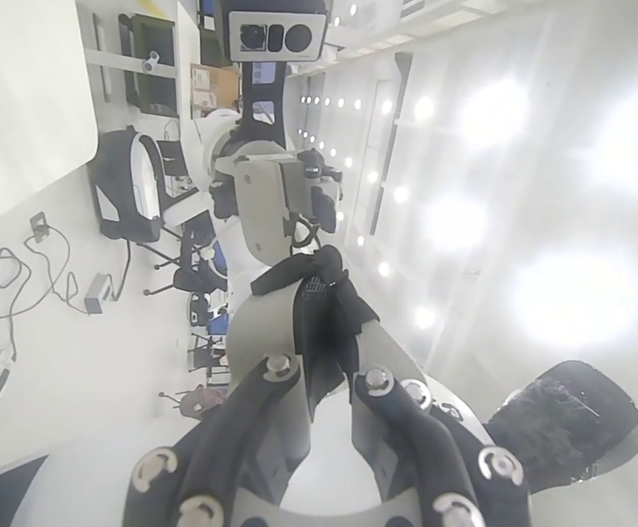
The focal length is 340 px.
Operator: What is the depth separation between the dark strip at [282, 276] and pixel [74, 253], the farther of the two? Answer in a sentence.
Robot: That's about 187.3 cm.
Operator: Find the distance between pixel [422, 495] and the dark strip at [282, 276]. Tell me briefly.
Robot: ~8.3 cm
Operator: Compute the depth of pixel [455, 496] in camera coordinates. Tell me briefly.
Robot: Close to 5.8 cm.
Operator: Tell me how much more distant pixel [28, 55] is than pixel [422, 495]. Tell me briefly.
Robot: 39.9 cm, approximately.
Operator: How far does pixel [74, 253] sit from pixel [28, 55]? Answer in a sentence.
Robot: They're about 185.0 cm apart.
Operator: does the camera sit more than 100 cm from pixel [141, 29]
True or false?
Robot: true
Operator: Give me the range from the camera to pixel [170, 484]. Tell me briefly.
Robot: Estimated at 6.7 cm.
